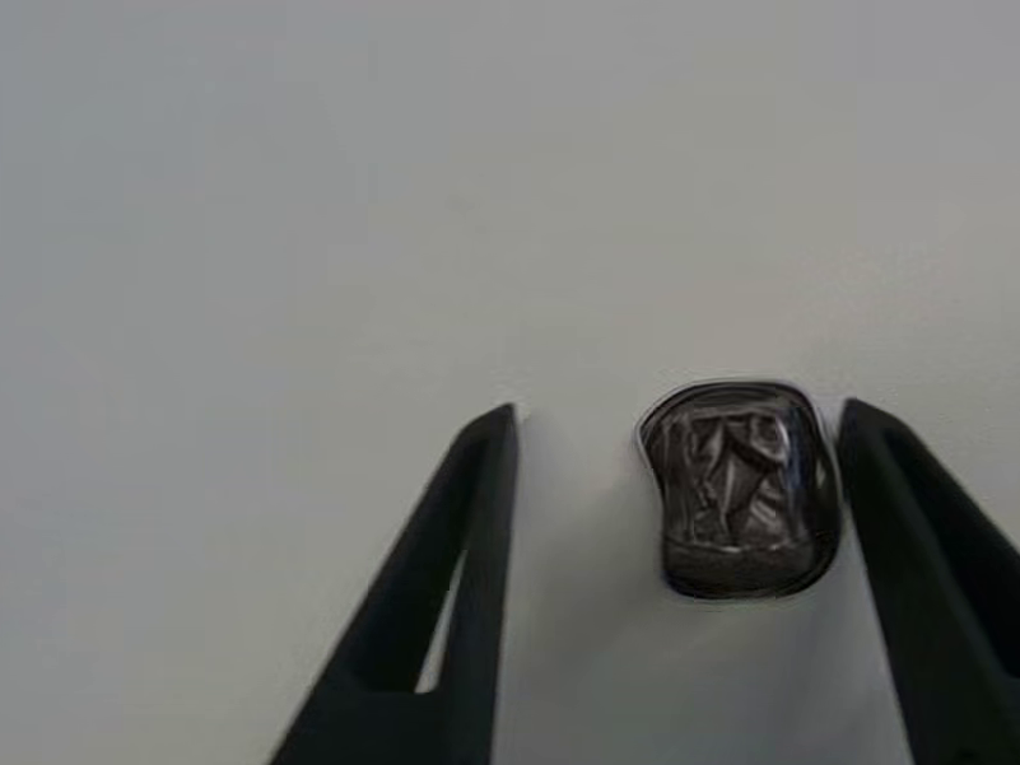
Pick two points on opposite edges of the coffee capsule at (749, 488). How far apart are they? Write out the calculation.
Real size ≈ 2.7 cm
Edge pixels: (660, 504), (833, 475)
Size in pixels = √((833 − 660)² + (504 − 475)²) = 175 px
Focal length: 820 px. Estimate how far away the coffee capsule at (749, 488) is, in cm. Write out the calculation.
Depth = focal length × real size ÷ size in pixels = 820 × 2.7 ÷ 175 = 12.7 cm
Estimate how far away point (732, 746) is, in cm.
13.0
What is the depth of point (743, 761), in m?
0.129
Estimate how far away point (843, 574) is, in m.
0.132
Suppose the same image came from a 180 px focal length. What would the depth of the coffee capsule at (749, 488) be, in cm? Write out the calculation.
Depth = focal length × real size ÷ size in pixels = 180 × 2.7 ÷ 175 = 2.8 cm
